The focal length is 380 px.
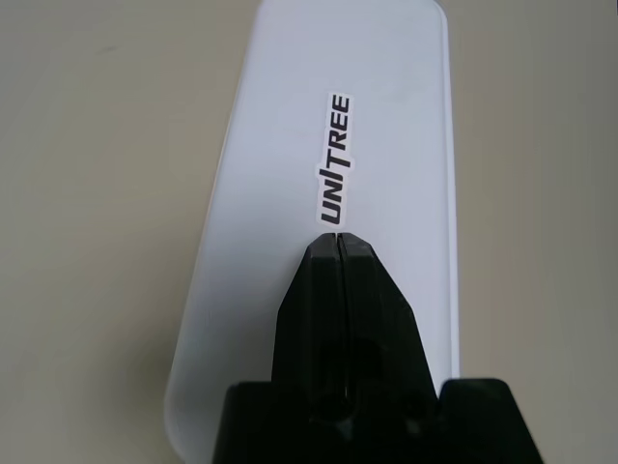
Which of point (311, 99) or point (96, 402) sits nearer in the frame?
point (96, 402)

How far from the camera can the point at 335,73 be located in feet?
0.478

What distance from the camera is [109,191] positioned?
0.125m

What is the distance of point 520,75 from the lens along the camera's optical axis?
0.185 m

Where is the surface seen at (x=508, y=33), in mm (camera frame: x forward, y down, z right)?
(195, -104, 103)

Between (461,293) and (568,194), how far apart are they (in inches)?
2.69

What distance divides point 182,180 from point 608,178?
0.177 metres

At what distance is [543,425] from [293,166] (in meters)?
0.122

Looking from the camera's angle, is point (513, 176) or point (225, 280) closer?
point (225, 280)

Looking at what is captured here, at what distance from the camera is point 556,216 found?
6.19 inches

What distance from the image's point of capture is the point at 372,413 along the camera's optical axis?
0.060 m

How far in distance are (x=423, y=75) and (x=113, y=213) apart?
128mm

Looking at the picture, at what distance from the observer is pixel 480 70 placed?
18.6cm

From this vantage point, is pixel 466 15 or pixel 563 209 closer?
pixel 563 209

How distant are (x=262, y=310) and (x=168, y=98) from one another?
86 millimetres

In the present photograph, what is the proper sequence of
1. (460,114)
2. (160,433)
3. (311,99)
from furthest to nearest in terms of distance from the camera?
(460,114), (311,99), (160,433)

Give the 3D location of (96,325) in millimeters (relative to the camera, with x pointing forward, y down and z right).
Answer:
(116, 28, -66)

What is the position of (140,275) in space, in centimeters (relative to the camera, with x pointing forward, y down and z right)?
(12.3, 1.3, -5.5)

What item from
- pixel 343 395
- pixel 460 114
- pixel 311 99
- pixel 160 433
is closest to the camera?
pixel 343 395

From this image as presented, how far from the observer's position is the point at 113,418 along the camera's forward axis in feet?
0.367

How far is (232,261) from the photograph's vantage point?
12.0 cm

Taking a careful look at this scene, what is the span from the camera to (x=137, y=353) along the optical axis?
0.117 metres

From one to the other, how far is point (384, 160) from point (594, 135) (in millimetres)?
111
